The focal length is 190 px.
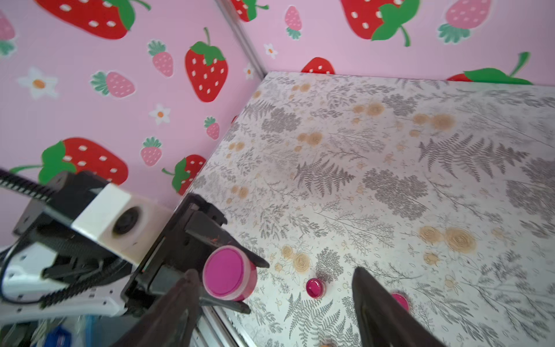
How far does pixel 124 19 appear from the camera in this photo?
52.0cm

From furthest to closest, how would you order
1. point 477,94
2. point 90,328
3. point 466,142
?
point 90,328, point 477,94, point 466,142

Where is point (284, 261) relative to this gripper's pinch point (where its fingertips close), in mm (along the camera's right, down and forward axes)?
(25, 148, 360)

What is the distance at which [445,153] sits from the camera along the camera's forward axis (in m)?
0.40

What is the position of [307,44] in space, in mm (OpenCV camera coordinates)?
(109, -383, 632)

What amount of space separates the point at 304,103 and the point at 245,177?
305 millimetres

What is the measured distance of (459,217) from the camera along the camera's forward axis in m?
0.35

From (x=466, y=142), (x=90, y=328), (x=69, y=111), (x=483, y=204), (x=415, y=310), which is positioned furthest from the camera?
(x=90, y=328)

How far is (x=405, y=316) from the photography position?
65mm

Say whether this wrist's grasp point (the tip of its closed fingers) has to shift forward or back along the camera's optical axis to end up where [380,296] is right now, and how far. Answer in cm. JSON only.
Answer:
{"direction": "back", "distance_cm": 2.1}

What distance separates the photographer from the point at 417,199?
1.280ft

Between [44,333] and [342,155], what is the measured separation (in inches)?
43.47

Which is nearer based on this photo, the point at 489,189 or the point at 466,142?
the point at 489,189

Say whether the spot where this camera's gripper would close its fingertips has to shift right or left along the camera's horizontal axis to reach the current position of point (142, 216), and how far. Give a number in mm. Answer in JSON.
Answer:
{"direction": "left", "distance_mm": 92}

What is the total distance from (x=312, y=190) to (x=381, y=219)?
0.540 feet

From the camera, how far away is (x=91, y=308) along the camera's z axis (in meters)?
0.39

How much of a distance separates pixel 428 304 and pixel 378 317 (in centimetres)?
36.1

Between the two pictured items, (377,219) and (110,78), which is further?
(110,78)

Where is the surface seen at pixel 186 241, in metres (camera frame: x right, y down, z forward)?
(-0.084, 0.063, 0.185)

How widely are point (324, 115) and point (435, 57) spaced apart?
0.28 meters

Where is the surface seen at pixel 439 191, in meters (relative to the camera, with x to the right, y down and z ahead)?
(0.324, 0.039, 0.379)

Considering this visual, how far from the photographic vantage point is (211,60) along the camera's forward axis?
71.7cm

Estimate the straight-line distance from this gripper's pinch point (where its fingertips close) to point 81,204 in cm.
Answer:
12.7

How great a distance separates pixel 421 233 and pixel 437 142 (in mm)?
193

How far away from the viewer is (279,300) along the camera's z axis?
42.4cm

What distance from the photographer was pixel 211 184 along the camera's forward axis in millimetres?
694
